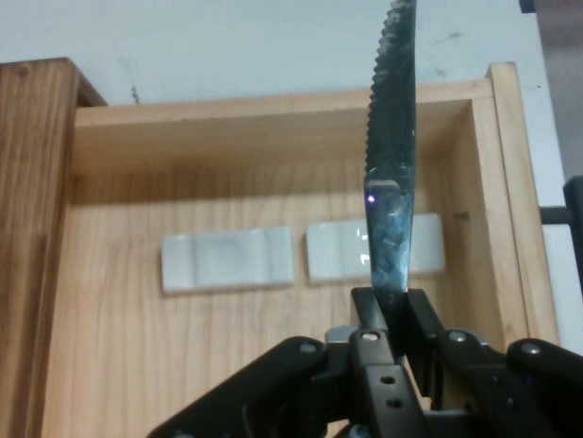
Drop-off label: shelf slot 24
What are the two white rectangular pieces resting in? A wooden box
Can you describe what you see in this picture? A black gripper holds a serrated metal blade upright above an open wooden box with two white rectangular pieces in it.
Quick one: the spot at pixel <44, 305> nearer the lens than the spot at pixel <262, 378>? No.
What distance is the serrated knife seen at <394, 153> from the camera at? 17.8 cm.
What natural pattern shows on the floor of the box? Wood grain
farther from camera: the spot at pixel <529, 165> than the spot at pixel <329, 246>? No.
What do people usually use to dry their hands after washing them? A towel
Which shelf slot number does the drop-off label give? Slot 24
